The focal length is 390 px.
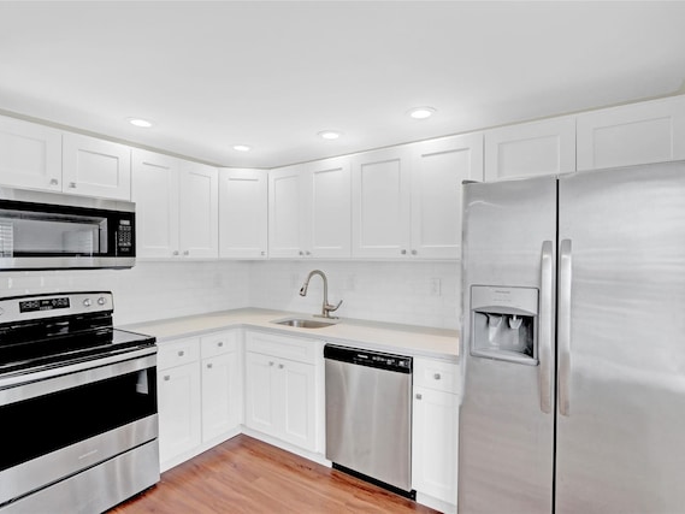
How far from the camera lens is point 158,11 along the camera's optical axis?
4.72ft

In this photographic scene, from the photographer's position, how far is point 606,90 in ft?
6.61

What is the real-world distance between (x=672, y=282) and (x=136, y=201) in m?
3.06

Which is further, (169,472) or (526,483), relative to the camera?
(169,472)

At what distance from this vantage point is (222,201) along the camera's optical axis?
3.39 meters

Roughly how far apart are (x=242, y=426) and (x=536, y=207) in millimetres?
2767

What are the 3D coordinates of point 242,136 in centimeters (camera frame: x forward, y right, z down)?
(286, -72, -87)

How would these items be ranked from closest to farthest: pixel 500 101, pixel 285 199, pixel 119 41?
pixel 119 41 < pixel 500 101 < pixel 285 199

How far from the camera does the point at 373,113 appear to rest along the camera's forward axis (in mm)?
2359

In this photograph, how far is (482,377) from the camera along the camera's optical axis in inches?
72.3

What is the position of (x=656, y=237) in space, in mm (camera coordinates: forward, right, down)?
(1439, 1197, -74)

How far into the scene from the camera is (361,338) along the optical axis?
256cm

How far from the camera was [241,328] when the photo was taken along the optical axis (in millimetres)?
3177

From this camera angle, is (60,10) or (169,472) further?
(169,472)

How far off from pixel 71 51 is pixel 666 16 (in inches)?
93.7

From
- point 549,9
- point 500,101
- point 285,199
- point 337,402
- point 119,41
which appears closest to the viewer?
point 549,9

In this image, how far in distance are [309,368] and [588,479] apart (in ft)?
5.61

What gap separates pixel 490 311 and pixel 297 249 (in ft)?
6.13

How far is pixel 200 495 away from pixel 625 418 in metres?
2.35

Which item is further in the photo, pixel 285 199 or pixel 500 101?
pixel 285 199

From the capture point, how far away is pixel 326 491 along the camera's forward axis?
2.44m

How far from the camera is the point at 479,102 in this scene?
2.19 meters

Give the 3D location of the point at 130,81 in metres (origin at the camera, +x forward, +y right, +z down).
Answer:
(1.98, -1.05, -0.88)
